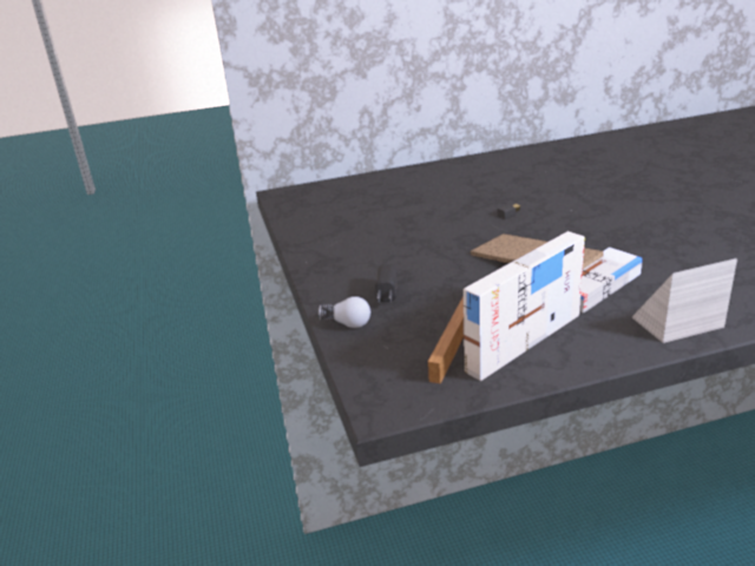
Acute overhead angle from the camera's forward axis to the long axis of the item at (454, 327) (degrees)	24
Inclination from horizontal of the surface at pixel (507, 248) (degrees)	8
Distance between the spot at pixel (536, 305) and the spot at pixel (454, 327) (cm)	8.1
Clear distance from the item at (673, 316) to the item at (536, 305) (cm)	5.3
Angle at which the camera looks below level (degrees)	29
